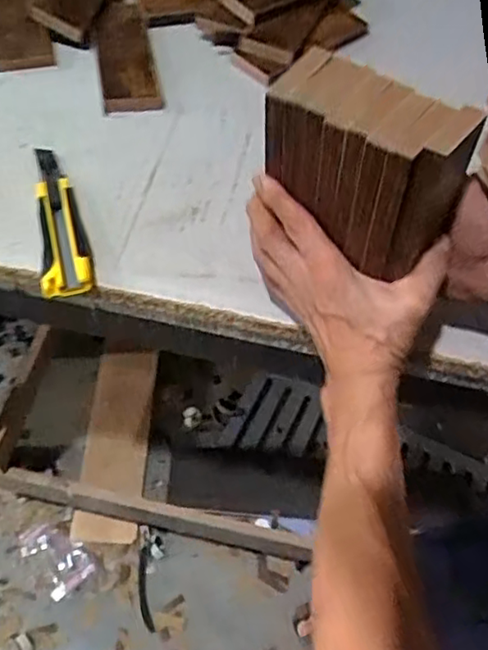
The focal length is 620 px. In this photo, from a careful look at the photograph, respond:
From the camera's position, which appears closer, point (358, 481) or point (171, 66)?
point (358, 481)

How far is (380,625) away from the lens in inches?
12.45

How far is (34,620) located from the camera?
1063 millimetres

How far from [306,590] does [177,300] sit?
0.845 meters

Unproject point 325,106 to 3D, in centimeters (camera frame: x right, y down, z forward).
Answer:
(4.9, -13.1, 37.8)

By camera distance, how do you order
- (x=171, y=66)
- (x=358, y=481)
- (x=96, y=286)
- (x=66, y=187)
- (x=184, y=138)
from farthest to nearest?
(x=171, y=66)
(x=184, y=138)
(x=66, y=187)
(x=96, y=286)
(x=358, y=481)

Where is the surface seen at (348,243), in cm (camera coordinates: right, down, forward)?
(7.0, -5.5, 42.3)

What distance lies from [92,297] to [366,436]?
0.252m

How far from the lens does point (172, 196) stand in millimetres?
567

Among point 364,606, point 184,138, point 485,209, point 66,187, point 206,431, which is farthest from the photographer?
point 206,431

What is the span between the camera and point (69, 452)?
4.149ft

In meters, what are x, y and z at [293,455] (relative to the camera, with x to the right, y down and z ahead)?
(0.102, 0.272, 1.297)

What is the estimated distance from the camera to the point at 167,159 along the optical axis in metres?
0.585

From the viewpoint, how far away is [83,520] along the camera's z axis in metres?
1.164

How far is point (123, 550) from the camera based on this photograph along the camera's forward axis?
3.752 ft

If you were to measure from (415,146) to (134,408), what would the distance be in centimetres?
102.9

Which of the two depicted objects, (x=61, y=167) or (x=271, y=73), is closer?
(x=61, y=167)

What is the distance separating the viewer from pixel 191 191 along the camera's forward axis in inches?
22.82

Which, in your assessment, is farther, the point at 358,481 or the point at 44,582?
the point at 44,582

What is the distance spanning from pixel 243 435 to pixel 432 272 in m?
0.945

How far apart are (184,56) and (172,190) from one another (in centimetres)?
22.1

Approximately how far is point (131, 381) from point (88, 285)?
32.54 inches

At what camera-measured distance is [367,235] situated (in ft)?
1.335
